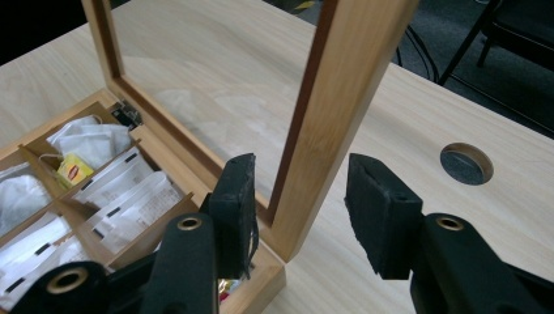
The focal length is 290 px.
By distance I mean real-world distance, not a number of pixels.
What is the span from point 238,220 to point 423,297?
1.85 inches

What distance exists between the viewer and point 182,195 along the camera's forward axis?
0.702 ft

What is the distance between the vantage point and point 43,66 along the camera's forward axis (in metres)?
0.397

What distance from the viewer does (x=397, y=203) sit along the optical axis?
6.8cm

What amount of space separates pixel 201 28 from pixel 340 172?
0.307 m

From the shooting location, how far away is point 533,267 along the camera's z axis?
23.2 cm

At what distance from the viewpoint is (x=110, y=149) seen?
0.232 meters

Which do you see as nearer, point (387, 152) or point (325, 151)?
point (325, 151)

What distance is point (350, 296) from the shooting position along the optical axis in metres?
0.228

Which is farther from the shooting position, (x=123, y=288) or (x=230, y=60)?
(x=230, y=60)

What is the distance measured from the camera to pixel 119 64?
0.237 m

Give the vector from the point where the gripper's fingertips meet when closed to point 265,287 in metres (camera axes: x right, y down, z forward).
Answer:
(-0.015, 0.071, 0.055)

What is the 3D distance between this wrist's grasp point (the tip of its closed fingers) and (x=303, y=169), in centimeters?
1.3

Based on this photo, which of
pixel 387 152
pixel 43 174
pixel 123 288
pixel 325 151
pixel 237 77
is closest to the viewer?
pixel 123 288

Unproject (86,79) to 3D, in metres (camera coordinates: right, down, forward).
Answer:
(-0.255, -0.104, 0.379)

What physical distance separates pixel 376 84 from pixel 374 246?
0.052m

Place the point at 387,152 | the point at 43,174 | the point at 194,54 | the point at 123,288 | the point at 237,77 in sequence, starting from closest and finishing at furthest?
1. the point at 123,288
2. the point at 43,174
3. the point at 387,152
4. the point at 237,77
5. the point at 194,54

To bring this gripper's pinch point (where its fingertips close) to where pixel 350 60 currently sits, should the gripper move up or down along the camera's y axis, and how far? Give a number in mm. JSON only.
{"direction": "up", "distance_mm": 36}

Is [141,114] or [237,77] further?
[237,77]

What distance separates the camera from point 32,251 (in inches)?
7.62

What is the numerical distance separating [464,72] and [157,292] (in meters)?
1.464

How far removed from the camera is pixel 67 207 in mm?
203

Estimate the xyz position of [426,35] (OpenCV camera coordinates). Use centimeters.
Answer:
(72.3, -58.0, 135.7)

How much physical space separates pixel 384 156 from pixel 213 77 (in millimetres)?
231

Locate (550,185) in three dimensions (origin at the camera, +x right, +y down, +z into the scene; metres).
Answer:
(0.263, 0.027, 0.271)

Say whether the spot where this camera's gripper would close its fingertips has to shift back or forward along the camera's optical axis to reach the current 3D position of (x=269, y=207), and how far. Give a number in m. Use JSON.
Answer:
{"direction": "forward", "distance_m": 0.047}

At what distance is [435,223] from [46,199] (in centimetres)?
26.7
